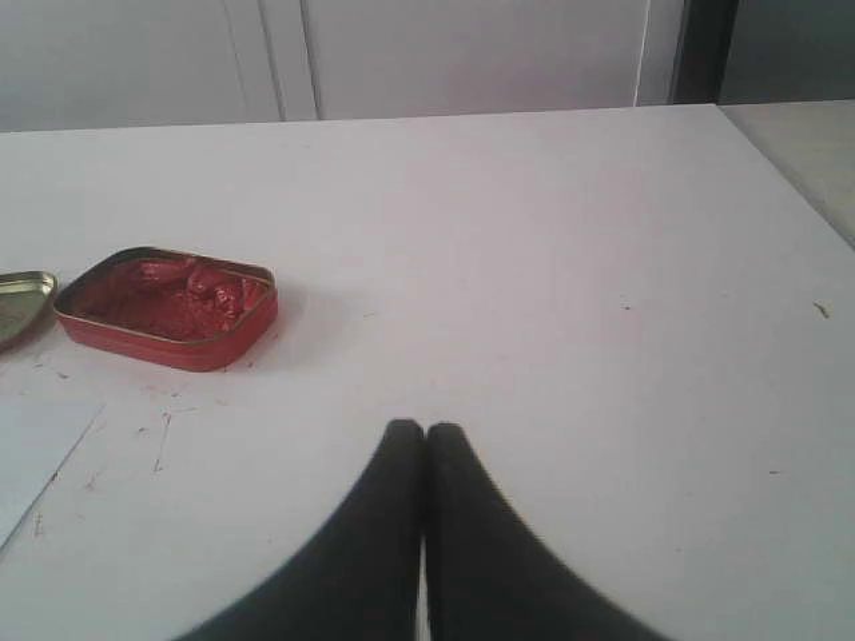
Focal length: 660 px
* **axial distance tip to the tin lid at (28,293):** 23.1 cm
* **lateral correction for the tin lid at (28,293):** left
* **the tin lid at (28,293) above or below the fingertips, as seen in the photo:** above
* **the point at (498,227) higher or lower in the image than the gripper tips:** higher
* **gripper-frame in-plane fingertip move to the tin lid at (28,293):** left by 20.7 cm and down by 5.0 cm
